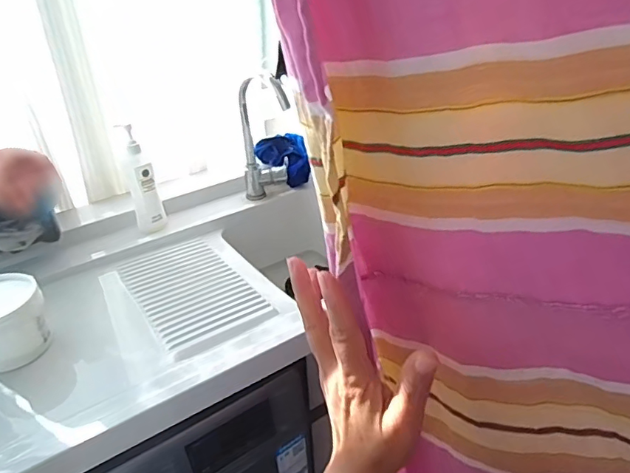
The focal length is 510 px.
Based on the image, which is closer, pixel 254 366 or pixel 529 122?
pixel 529 122

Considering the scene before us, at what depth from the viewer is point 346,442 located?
0.342 meters

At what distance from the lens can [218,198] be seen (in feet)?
3.889

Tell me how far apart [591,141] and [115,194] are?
1055 mm

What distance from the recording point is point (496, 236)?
0.339m

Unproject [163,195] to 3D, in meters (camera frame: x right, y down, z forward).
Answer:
(-0.343, -0.093, 1.148)

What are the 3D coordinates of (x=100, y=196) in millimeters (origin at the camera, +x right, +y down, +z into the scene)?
(-479, -90, 1131)

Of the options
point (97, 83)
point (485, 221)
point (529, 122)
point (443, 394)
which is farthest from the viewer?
point (97, 83)

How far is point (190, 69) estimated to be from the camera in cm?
113.7

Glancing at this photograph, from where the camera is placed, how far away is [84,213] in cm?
112.5

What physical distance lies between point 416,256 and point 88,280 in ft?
3.232

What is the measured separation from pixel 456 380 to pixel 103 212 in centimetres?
96.1

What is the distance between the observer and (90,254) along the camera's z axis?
115.8 centimetres

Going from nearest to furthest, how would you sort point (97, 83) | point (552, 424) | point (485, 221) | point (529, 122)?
point (529, 122) < point (485, 221) < point (552, 424) < point (97, 83)

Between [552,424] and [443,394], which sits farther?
[443,394]

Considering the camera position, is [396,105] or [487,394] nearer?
[396,105]

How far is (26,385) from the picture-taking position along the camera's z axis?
74.3 cm

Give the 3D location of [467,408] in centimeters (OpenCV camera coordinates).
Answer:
(12.9, 14.5, 42.6)

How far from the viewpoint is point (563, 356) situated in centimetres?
37.0

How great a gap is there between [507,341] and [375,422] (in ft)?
0.428

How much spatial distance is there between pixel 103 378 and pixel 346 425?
93.3 cm

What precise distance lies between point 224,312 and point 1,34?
2.917ft

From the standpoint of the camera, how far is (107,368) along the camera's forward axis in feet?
3.732
